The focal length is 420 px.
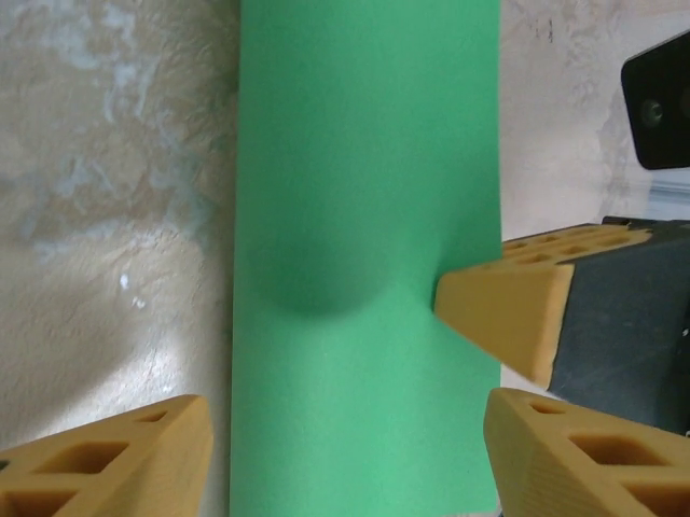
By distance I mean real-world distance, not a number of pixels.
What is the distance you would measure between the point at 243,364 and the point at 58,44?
8.4 centimetres

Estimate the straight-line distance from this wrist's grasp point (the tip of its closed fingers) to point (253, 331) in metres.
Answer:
0.034

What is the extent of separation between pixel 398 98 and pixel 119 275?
8.2 centimetres

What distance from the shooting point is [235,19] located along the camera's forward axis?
10.1cm

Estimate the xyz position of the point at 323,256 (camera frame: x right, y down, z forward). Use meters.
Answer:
(-0.004, 0.000, 0.111)

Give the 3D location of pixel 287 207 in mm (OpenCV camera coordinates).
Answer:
(-14, -12, 107)

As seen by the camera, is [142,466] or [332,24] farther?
[332,24]

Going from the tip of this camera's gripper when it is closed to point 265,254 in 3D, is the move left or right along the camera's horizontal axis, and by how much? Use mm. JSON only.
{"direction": "left", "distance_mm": 20}

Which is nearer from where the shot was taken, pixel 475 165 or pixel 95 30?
pixel 95 30

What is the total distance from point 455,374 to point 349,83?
9.4 centimetres

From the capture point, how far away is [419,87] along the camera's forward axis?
0.376 ft

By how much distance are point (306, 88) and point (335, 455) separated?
0.332 ft

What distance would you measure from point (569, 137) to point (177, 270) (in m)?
0.270

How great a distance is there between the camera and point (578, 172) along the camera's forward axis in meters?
0.305

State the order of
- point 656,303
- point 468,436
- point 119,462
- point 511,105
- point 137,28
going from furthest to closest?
point 511,105
point 468,436
point 656,303
point 137,28
point 119,462

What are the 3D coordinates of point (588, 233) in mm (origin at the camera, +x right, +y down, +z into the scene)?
(85, -8, 143)

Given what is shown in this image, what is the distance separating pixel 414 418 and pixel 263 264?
6.9 cm

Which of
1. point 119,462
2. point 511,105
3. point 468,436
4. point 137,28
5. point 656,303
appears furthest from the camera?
point 511,105

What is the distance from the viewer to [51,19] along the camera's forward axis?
0.077m

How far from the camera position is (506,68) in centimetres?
19.6

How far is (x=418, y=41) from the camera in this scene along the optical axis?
4.38 inches

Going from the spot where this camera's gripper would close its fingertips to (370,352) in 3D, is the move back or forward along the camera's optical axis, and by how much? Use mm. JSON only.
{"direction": "forward", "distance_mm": 28}

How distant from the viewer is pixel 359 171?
0.363ft

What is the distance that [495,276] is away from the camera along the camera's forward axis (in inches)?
4.69

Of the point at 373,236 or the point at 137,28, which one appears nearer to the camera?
the point at 137,28

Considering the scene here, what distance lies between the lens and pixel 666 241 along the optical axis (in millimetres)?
109

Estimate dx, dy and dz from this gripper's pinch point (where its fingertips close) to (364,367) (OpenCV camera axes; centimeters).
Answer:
(0.6, -0.2, 2.8)
